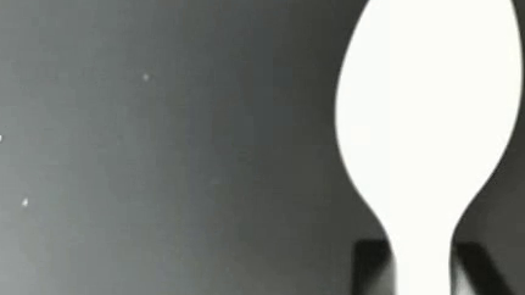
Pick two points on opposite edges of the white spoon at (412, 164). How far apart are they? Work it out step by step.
Real size ≈ 2.9 cm
Opposite edges: (339, 146), (485, 183)
Size in the image = √((485 - 339)² + (183 - 146)²) = 151 px
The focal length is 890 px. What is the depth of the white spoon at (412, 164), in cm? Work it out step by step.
Depth = focal length × real size / size in the image = 890 × 2.9 / 151 = 17.1 cm
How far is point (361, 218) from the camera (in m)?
0.20
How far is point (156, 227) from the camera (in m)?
0.20
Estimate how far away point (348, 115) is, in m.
0.17
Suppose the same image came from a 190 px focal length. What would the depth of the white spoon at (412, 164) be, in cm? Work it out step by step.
Depth = focal length × real size / size in the image = 190 × 2.9 / 151 = 3.6 cm
